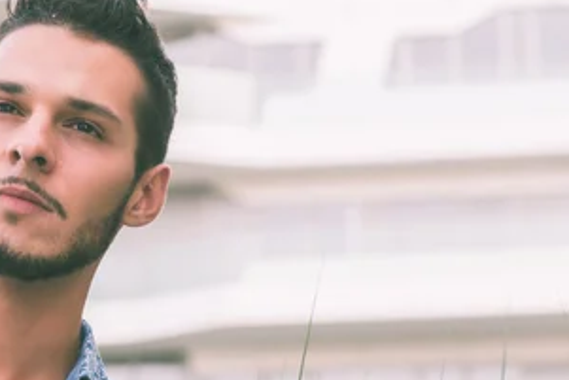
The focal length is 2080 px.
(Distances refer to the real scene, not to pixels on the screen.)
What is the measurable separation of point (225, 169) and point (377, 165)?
1581 mm

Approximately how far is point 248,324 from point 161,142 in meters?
18.4

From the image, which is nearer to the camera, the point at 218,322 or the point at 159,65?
the point at 159,65

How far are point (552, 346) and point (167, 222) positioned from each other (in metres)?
4.32

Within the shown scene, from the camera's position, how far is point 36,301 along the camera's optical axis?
2742mm

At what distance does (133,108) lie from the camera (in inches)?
115

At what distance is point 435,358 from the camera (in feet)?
72.4

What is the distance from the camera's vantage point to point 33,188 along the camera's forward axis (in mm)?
2703

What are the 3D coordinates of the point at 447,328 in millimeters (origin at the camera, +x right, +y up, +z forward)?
(1682, -1429, 21698)

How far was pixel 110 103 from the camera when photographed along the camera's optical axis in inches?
112

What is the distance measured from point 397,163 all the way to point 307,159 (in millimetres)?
943

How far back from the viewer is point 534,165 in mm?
21966

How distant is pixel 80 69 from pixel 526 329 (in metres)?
19.3

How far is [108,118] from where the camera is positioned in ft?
9.36

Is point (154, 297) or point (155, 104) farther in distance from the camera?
point (154, 297)

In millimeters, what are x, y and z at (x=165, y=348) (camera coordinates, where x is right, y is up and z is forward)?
(-1267, -1690, 22163)

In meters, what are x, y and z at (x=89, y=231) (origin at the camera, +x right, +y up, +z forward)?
(-0.26, -0.06, 2.76)

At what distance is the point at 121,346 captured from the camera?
71.2ft

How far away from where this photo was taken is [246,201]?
2238 centimetres

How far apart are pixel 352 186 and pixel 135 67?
1927 cm
